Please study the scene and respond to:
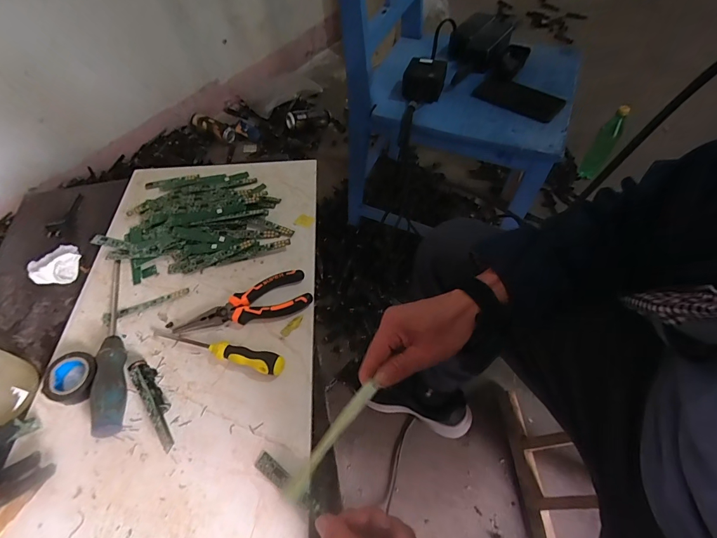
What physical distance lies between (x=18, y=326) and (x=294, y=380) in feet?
1.15

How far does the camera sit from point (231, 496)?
32.3 centimetres

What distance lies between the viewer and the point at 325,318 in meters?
0.89

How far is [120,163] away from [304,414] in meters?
1.13

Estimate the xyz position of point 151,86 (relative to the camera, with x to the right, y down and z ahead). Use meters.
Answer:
(-0.629, -0.556, 1.098)

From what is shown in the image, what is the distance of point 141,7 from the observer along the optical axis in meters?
1.00

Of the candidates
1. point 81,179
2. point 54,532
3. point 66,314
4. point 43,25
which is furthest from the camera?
point 81,179

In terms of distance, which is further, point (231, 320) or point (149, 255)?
point (149, 255)

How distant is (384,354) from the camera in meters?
0.35

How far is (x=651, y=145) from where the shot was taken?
0.96 metres

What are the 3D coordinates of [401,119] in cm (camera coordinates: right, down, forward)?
(7.7, -26.8, 64.7)

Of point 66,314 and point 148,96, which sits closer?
point 66,314

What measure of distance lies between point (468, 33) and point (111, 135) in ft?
3.39

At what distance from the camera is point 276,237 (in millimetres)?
495

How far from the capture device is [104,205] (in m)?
0.55

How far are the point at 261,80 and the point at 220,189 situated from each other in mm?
877

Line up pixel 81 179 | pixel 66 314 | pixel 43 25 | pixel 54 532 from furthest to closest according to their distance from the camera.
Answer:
pixel 81 179, pixel 43 25, pixel 66 314, pixel 54 532

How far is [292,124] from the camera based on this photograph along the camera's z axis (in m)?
1.16

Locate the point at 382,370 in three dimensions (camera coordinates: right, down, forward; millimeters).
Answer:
(24, 99, 349)

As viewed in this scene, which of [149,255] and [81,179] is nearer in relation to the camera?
[149,255]

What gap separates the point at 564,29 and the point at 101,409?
139.0cm

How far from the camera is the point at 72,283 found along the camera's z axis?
0.47 meters

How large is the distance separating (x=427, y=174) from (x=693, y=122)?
2.222 feet
